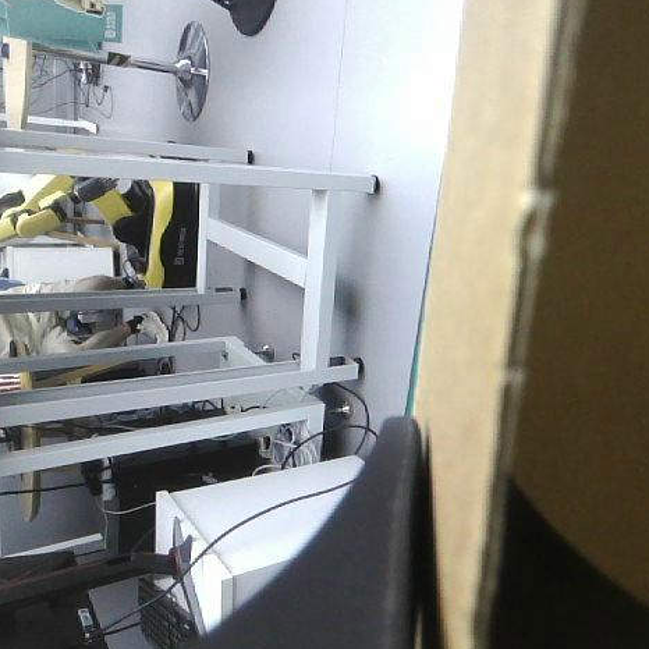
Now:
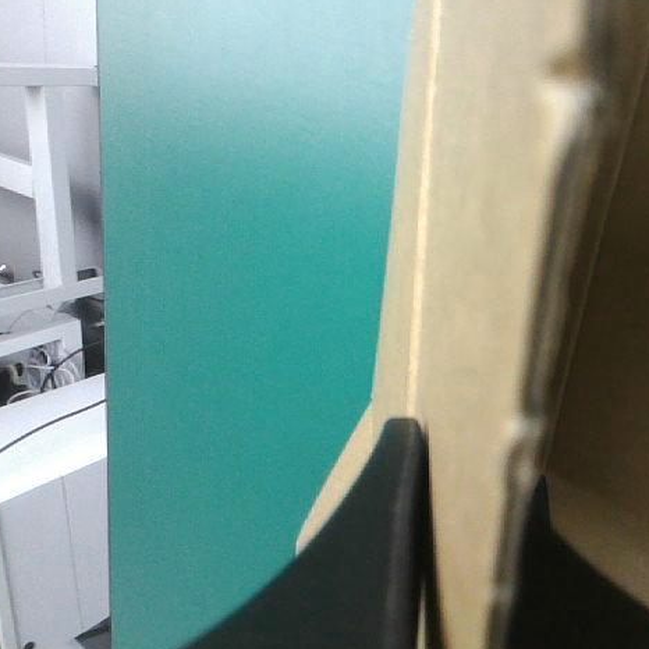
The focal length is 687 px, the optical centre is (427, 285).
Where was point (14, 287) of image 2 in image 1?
[274, 366]
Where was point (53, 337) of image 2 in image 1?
[300, 417]
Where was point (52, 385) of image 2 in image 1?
[292, 463]
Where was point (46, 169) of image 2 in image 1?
[319, 264]
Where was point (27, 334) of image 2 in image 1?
[278, 411]
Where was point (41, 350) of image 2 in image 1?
[288, 427]
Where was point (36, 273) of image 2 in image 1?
[295, 355]
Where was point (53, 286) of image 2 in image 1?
[307, 369]
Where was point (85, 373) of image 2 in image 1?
[321, 457]
